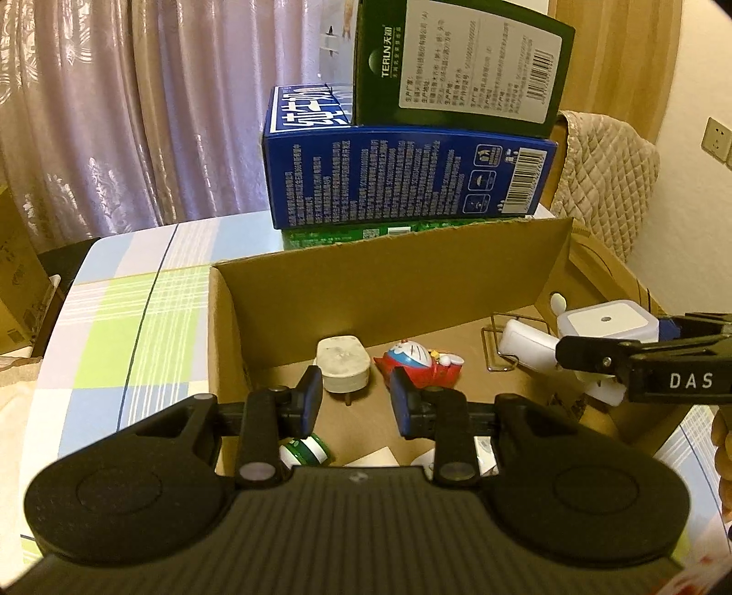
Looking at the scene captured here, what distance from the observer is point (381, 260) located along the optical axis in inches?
9.84

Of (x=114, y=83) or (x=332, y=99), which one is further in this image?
(x=114, y=83)

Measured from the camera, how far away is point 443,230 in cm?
24.9

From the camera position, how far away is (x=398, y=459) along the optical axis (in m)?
0.248

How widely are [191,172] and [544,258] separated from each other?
1.243 m

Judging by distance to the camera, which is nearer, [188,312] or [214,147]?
[188,312]

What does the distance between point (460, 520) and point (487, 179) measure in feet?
1.012

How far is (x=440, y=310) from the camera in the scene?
31.8 cm

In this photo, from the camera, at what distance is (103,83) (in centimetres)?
78.5

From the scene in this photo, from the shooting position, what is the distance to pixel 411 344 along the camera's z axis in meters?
0.277

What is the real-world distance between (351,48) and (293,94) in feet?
0.512

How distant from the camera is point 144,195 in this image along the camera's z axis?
1.140m

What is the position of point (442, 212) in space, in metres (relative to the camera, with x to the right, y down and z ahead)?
(0.082, -0.075, 0.315)

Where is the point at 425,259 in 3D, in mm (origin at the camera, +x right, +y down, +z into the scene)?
(53, -24, 264)

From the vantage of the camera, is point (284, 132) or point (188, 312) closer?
point (284, 132)

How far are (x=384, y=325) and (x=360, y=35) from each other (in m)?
0.242

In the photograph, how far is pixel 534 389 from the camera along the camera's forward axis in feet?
0.966

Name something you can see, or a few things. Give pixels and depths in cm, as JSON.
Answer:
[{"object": "beige plug", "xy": [342, 363], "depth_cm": 26.7}]
